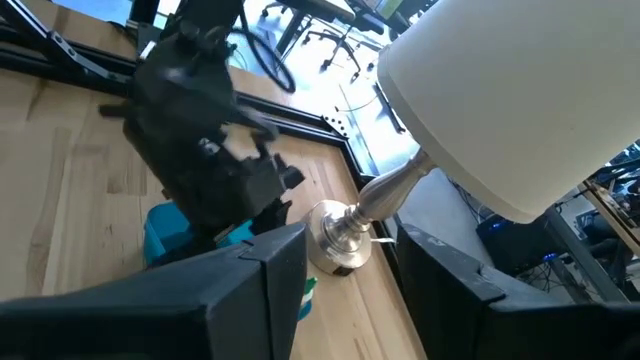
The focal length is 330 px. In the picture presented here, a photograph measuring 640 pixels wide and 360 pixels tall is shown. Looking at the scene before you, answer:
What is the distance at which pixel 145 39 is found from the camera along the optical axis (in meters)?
0.559

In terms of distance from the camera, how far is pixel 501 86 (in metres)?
0.265

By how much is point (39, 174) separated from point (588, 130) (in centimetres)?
55.0

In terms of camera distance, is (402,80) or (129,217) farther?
(129,217)

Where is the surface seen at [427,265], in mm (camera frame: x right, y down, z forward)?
(25, 21, 81)

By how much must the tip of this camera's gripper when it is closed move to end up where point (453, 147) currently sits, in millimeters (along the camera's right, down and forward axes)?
(100, -47, 174)

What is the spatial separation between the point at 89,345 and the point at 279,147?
1.992 feet

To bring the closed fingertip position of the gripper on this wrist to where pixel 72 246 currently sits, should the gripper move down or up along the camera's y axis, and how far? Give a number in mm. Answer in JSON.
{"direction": "down", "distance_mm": 51}

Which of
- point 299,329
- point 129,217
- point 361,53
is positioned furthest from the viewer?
point 361,53

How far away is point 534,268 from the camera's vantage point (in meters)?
2.616

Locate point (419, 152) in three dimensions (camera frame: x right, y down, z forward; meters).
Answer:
(0.120, -0.036, 0.422)

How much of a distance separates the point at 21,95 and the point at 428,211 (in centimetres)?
244.6

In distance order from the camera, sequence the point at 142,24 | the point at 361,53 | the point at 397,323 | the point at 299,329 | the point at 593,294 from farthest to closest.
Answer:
the point at 361,53 > the point at 593,294 > the point at 142,24 > the point at 397,323 > the point at 299,329

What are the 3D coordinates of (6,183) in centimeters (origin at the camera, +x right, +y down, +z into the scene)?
(-33.7, 0.3, 33.8)

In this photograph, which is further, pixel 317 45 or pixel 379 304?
pixel 317 45

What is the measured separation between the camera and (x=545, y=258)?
8.067 ft

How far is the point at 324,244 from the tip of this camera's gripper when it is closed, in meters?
0.402

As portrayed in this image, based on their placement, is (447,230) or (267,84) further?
(447,230)

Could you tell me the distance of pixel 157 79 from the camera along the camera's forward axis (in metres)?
0.210

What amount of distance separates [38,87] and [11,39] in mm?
70

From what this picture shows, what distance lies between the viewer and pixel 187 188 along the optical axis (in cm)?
26.9

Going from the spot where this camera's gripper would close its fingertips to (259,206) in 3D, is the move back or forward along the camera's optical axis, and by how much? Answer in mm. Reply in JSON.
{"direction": "forward", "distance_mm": 151}

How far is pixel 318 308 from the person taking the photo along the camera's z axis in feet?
1.526

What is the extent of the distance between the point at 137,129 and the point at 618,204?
10.163ft

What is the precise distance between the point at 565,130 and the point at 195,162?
306 millimetres

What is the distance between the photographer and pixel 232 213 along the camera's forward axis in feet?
0.870

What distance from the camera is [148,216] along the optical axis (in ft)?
1.100
